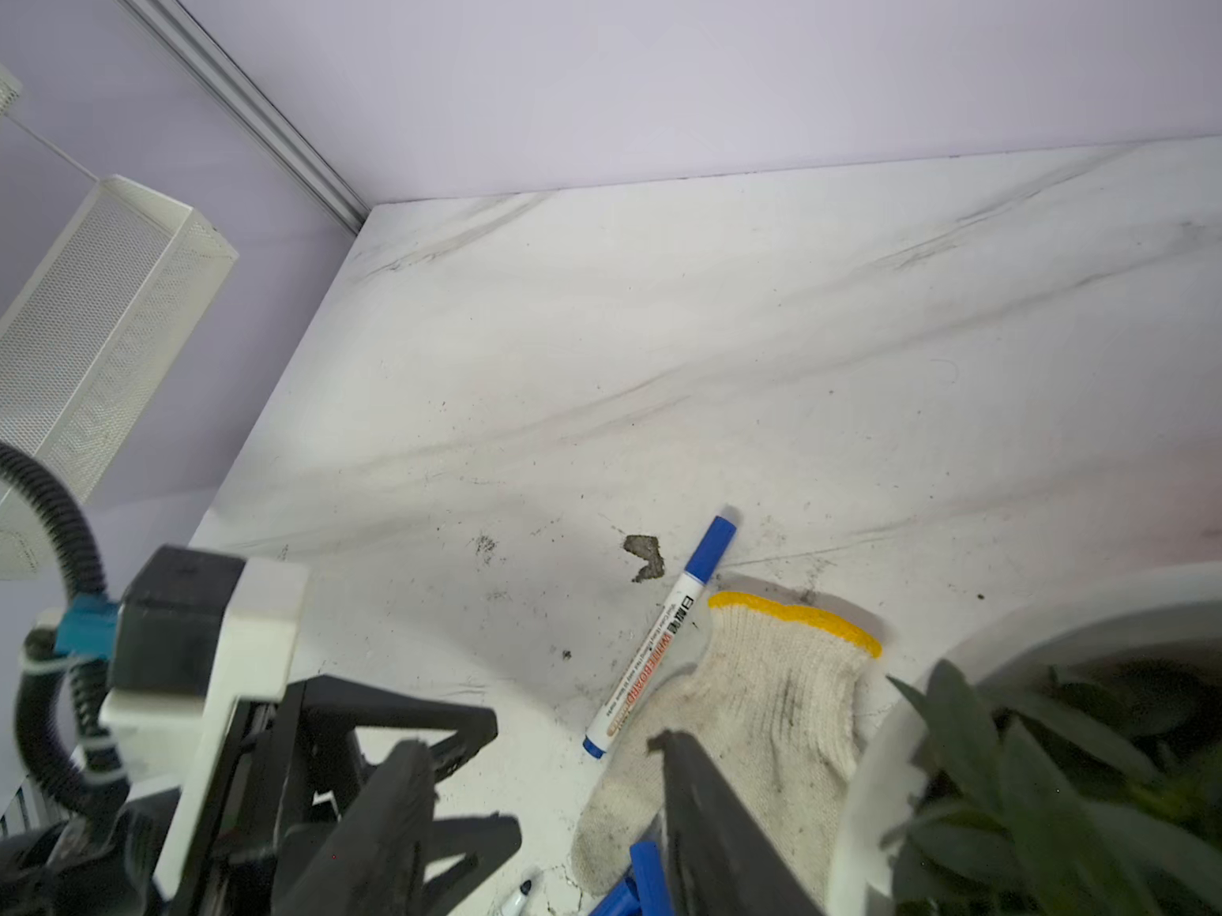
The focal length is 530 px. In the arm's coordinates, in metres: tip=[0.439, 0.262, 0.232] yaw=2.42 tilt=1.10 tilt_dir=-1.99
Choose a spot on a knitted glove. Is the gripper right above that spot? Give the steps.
Knitted glove: at (765, 699)
Going straight down, the gripper lands at: (756, 786)
Offset right in the image ≈ 0.013 m
Offset up in the image ≈ 0.033 m
Image right, in the arm's axes = (cos(yaw), sin(yaw)) = (cos(2.42), sin(2.42)) = (-0.751, 0.661)
Image up, in the arm's axes = (-sin(yaw), cos(yaw)) = (-0.661, -0.751)
Move = offset right · image right + offset up · image up = 0.013 · (-0.751, 0.661) + 0.033 · (-0.661, -0.751) = (-0.032, -0.016) m
Goal = tip + move = (0.439, 0.262) + (-0.032, -0.016) = (0.407, 0.246) m
Length of the move = √((-0.032)² + (-0.016)²) = 0.036 m
Lined up (within 0.02 m)? 0.036 ≥ 0.02, so no
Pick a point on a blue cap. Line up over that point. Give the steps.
Blue cap: at (708, 554)
Going straight down, the gripper lands at: (756, 786)
Offset right in the image ≈ -0.001 m
Offset up in the image ≈ 0.102 m
Image right, in the arm's axes = (cos(yaw), sin(yaw)) = (cos(2.42), sin(2.42)) = (-0.751, 0.661)
Image up, in the arm's axes = (-sin(yaw), cos(yaw)) = (-0.661, -0.751)
Move = offset right · image right + offset up · image up = -0.001 · (-0.751, 0.661) + 0.102 · (-0.661, -0.751) = (-0.067, -0.077) m
Goal = tip + move = (0.439, 0.262) + (-0.067, -0.077) = (0.372, 0.185) m
Length of the move = √((-0.067)² + (-0.077)²) = 0.102 m
Already lined up (within 0.02 m)? 0.102 ≥ 0.02, so no
